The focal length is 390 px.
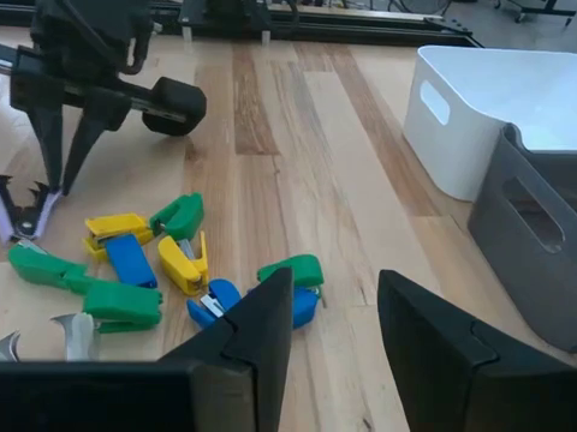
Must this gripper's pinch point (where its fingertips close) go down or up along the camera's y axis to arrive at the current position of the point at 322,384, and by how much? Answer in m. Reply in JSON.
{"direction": "down", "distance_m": 0.070}

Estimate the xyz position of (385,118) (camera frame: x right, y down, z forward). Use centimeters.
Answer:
(10.5, -10.6, 42.1)

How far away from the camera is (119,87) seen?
11.55 inches

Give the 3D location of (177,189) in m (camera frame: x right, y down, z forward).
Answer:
(-0.086, -0.021, 0.308)

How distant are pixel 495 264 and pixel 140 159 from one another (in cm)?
28.7

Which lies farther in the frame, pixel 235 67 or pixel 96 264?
pixel 235 67

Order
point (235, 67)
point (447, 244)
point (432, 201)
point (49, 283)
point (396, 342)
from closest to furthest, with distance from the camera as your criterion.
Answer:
1. point (396, 342)
2. point (49, 283)
3. point (447, 244)
4. point (432, 201)
5. point (235, 67)

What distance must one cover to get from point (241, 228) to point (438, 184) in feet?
0.573

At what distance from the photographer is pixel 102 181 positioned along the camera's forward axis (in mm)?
306

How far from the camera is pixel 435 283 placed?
0.258 meters

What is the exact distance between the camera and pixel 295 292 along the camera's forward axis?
0.226 meters

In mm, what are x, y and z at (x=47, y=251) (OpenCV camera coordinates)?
(-154, 23, 252)

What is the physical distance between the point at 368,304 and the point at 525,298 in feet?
0.319

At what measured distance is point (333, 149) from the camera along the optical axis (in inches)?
14.45

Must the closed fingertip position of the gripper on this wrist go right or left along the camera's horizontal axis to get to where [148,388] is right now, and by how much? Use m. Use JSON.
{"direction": "left", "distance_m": 0.026}

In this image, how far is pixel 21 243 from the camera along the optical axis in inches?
9.34

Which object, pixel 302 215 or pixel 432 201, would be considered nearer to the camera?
pixel 302 215

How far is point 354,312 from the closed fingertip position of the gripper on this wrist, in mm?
137

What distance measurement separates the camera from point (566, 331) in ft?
0.710

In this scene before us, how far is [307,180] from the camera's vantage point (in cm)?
32.9

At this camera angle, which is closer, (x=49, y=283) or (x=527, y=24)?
(x=49, y=283)

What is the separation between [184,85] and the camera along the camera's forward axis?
1.028 feet

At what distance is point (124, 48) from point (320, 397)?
0.829ft

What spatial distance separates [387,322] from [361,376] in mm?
131

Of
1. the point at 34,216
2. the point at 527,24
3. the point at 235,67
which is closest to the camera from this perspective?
the point at 34,216

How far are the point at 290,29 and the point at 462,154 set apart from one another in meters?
0.366

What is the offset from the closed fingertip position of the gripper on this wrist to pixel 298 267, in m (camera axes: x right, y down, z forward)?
(-0.008, 0.011, 0.124)
